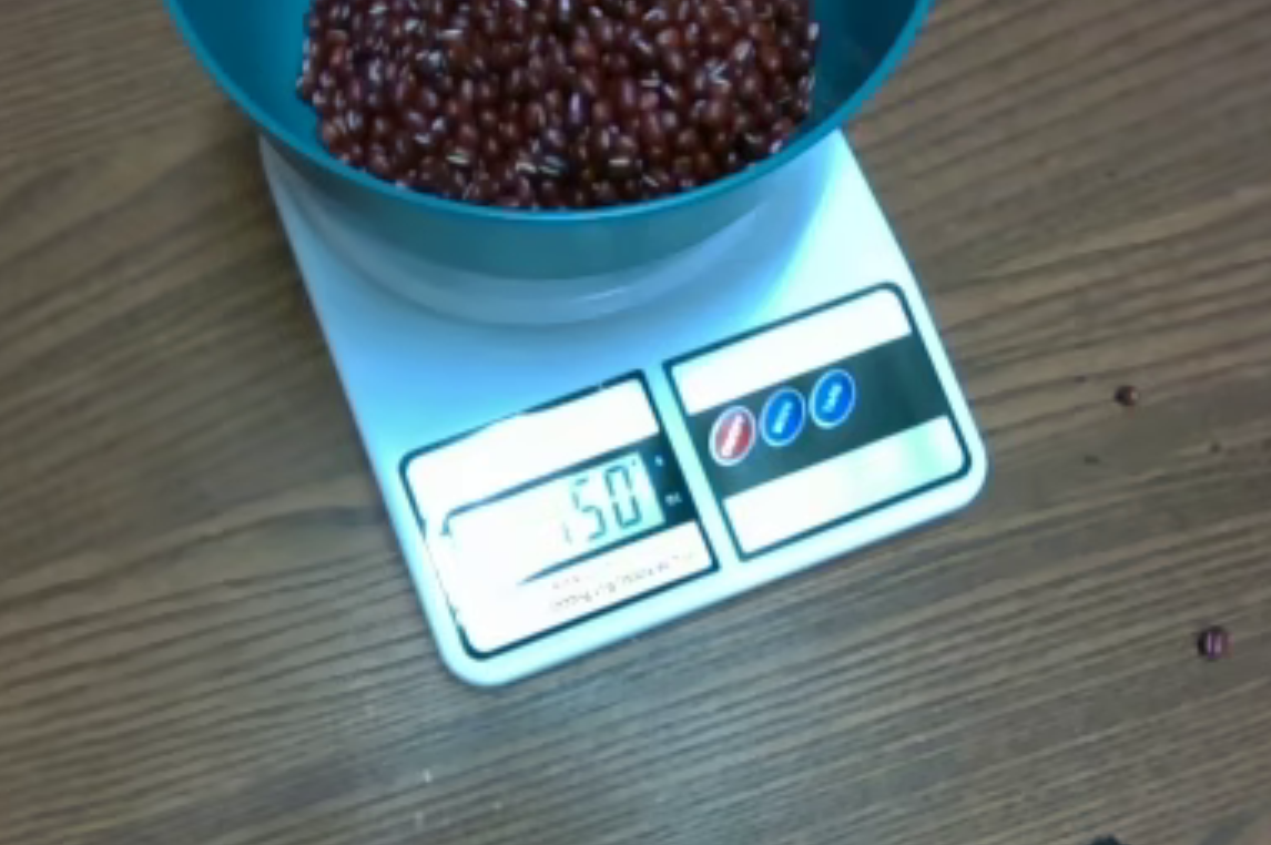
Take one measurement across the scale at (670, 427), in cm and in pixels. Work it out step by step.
Actual span ≈ 15.1 cm
Edges: (358, 425), (889, 229)
Span in the image = sqrt((889 - 358)^2 + (425 - 229)^2) = 566 px
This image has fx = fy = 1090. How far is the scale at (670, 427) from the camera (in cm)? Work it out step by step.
Distance = focal length * actual span / span in the image = 1090 * 15.1 / 566 = 29.1 cm
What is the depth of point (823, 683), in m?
0.29
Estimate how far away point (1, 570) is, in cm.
29.0
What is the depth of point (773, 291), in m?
0.29
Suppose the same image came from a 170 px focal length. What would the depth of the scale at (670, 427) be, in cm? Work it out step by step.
Distance = focal length * actual span / span in the image = 170 * 15.1 / 566 = 4.5 cm
